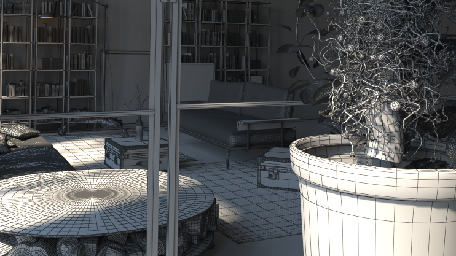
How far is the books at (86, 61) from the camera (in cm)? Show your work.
Edge pixels: (85, 51), (86, 69)
True size ≈ 30.0 cm
Size in the image = √((86 − 85)² + (69 − 51)²) = 18 px
Focal length ≈ 540 px
Depth = focal length × true size / size in the image = 540 × 30.0 / 18 = 900.0 cm
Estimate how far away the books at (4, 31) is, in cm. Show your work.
Edge pixels: (4, 21), (4, 41)
True size ≈ 30.3 cm
Size in the image = 41 − 21 = 20 px
Depth = focal length × true size / size in the image = 540 × 30.3 / 20 = 818.1 cm
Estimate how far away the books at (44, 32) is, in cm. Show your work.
Edge pixels: (44, 23), (45, 42)
True size ≈ 30.0 cm
Size in the image = √((45 − 44)² + (42 − 23)²) = 19 px
Depth = focal length × true size / size in the image = 540 × 30.0 / 19 = 852.6 cm
